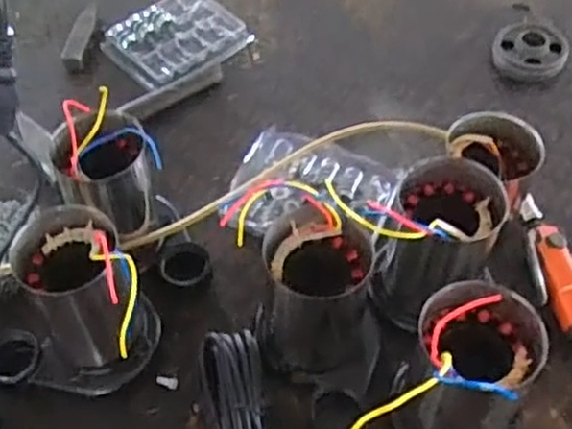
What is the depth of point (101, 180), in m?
0.667
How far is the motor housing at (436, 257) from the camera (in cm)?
68.4
